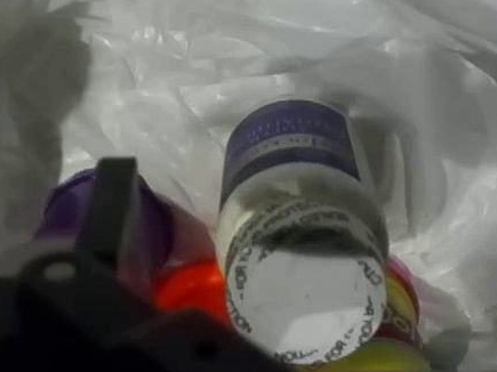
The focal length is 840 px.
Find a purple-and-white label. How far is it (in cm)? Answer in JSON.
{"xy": [291, 132], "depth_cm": 24.6}
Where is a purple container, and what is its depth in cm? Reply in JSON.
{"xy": [58, 209], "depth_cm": 28.1}
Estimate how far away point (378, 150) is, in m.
0.277
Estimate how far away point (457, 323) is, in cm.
29.8
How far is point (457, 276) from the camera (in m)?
0.292
